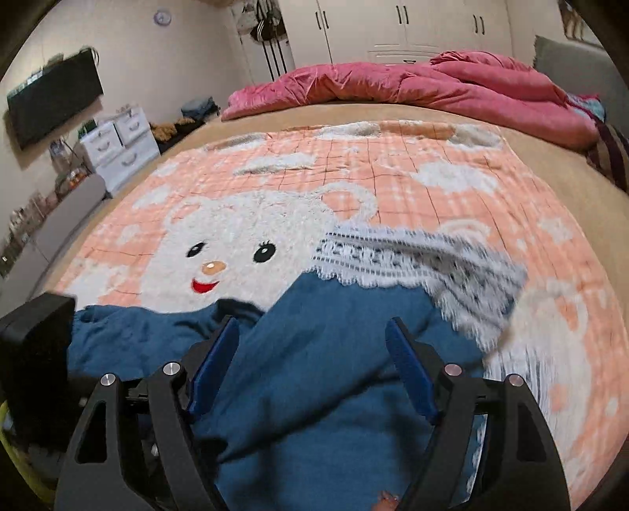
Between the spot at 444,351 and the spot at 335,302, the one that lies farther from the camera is the spot at 335,302.
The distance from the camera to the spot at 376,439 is 119 mm.
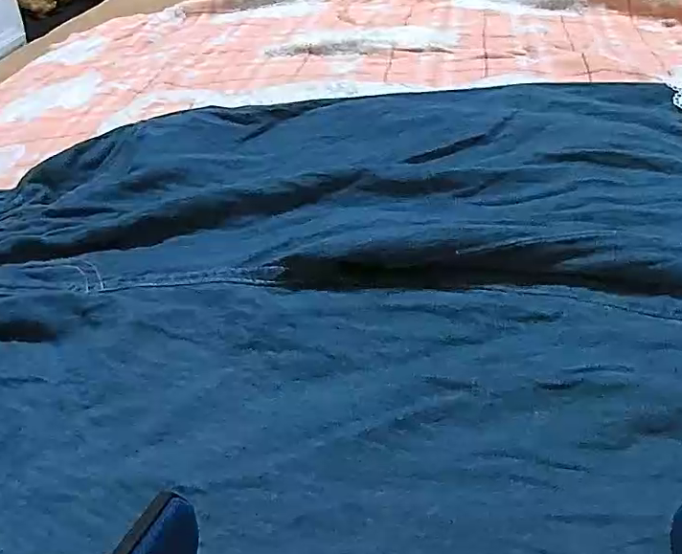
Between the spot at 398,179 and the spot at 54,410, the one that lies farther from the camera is the spot at 398,179.
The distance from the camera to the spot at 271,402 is 195 mm.
